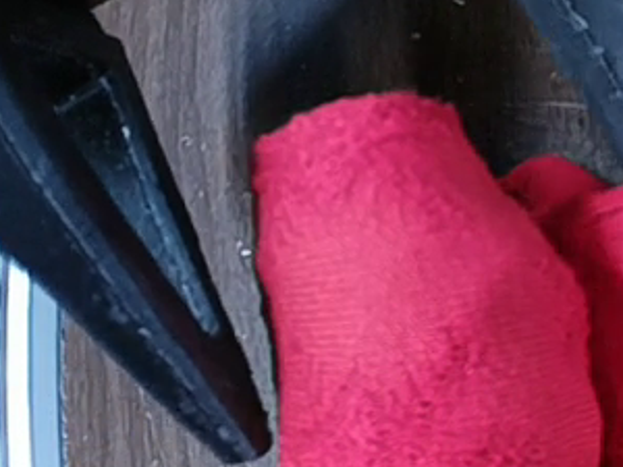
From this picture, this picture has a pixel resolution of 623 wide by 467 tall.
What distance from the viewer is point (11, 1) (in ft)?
0.25

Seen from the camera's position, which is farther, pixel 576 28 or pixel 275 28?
pixel 275 28

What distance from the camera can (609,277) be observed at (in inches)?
3.04

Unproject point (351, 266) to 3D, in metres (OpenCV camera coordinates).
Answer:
(0.004, 0.003, 0.065)

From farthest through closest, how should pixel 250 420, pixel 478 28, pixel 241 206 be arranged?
pixel 241 206
pixel 478 28
pixel 250 420

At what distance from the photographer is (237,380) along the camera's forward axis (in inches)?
3.51

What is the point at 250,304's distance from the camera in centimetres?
12.7

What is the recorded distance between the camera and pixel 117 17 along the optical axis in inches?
6.60

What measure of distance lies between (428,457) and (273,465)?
6.6cm

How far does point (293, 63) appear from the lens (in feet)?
0.43

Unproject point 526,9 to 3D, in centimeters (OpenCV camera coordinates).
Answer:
(3.1, -3.3, 9.5)

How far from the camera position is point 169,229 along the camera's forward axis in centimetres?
9.3

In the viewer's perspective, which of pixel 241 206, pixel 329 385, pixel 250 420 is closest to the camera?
pixel 329 385

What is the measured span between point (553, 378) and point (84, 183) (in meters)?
0.05

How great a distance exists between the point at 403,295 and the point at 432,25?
6.7cm

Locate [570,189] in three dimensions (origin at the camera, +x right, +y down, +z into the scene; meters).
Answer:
(0.034, -0.006, 0.089)

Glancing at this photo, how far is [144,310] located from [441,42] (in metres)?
0.07

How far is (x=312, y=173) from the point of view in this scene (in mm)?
69

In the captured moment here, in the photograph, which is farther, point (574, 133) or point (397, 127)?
point (574, 133)

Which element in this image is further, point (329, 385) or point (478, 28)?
point (478, 28)

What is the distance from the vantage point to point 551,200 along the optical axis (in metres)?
0.09

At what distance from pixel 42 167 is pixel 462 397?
45 millimetres
